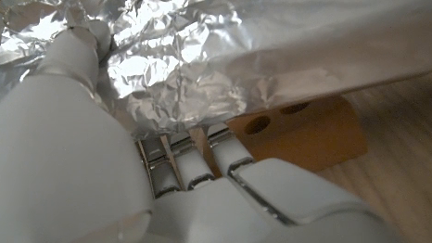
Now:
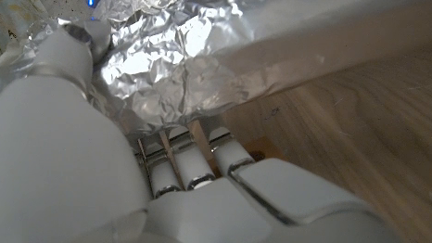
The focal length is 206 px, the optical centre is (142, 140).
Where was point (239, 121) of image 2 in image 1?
hidden
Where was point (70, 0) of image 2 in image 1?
out of view
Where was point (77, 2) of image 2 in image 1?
out of view
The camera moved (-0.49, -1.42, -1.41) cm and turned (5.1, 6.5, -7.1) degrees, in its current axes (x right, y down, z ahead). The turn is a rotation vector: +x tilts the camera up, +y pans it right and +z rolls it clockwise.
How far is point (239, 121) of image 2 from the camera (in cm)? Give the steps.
Match in image 1: hidden, so can't triangulate
Estimated depth: about 33.2 cm
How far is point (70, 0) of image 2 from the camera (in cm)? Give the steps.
Match in image 1: out of view, so can't triangulate
Estimated depth: about 76.3 cm
